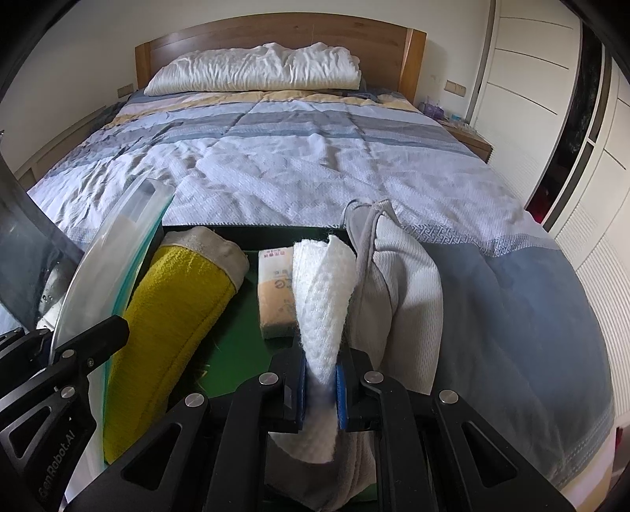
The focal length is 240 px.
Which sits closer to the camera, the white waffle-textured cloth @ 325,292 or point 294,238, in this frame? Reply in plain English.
It's the white waffle-textured cloth @ 325,292.

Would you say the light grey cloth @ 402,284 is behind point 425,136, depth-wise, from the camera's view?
no

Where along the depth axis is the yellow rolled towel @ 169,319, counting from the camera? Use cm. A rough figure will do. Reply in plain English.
The yellow rolled towel @ 169,319 sits about 15 centimeters away.

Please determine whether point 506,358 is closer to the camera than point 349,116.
yes

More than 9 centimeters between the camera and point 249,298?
yes

